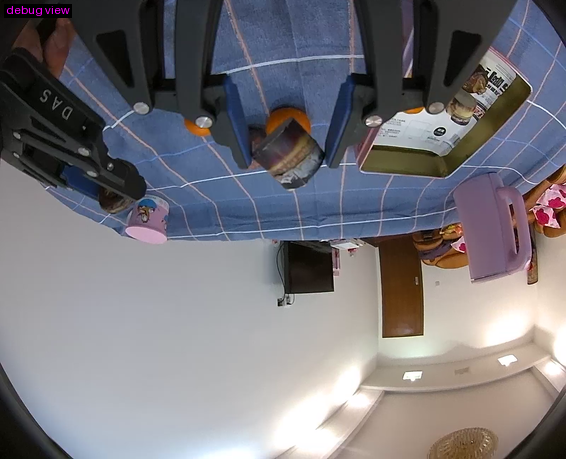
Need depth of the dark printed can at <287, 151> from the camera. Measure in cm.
10.7
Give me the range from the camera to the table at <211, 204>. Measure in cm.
44.7
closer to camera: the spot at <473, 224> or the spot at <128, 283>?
spot at <473, 224>
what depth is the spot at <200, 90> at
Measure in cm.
5.8
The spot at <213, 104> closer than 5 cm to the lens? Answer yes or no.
No
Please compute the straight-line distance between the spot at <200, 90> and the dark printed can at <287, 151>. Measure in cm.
5.7
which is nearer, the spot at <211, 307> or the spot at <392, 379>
spot at <211, 307>
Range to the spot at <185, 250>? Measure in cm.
116.7
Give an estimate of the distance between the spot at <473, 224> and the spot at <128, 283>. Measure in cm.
132.8
